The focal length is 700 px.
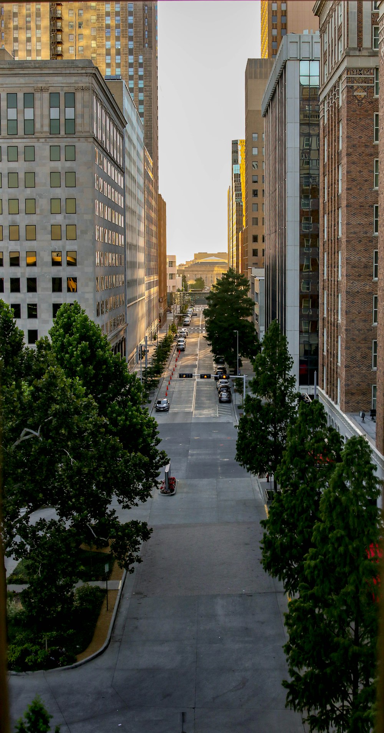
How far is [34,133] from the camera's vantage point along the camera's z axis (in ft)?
202

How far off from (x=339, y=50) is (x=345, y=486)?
1437 inches

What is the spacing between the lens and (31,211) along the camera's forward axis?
62.3 meters

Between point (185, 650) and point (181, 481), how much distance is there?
22.2 m

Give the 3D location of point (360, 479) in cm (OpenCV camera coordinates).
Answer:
(426, 285, 1777)

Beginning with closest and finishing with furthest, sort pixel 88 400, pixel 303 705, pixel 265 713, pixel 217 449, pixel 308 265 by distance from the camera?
1. pixel 303 705
2. pixel 265 713
3. pixel 88 400
4. pixel 217 449
5. pixel 308 265

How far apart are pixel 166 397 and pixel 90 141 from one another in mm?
29741

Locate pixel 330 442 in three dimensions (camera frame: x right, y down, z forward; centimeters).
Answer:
(492, 273, 2508)

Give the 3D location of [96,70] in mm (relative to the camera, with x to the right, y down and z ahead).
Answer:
(-8513, -26376, 62469)

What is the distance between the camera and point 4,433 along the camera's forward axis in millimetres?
23547

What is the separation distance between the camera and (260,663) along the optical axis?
80.3ft

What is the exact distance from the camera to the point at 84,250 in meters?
63.5

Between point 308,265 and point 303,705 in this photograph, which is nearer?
point 303,705

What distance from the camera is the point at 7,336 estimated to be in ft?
84.2

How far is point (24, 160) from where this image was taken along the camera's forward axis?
203ft

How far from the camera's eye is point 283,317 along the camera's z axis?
74062 millimetres

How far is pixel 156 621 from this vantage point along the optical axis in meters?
27.8

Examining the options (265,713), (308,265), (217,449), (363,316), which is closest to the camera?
(265,713)

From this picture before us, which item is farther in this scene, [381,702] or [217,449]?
[217,449]

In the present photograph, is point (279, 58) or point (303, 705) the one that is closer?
point (303, 705)

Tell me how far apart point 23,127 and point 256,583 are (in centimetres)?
4657

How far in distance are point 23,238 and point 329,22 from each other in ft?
101

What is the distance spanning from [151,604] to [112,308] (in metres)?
53.1
